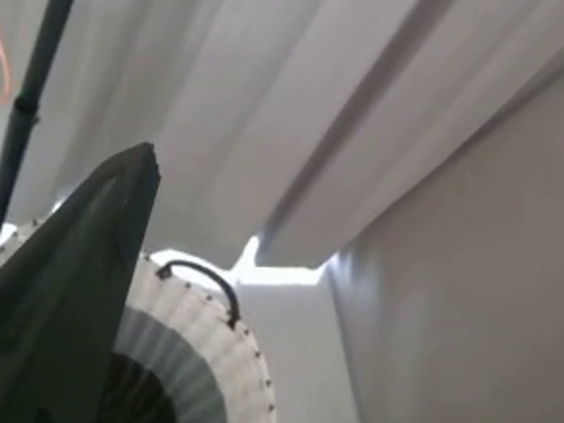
Depth to the point at (311, 153), please. A rough figure will do.
Answer: ~1.26 m
What's the z-distance of the point at (285, 125) from the camera? A rough figure will do.
Answer: ~1.17 m
If you measured straight from the point at (311, 153) to the point at (164, 75) with a ruler, what would you get? A rough figure will do.
Answer: ~0.33 m
Say the depth of the point at (219, 408). A rough figure will do.
Answer: ~1.07 m
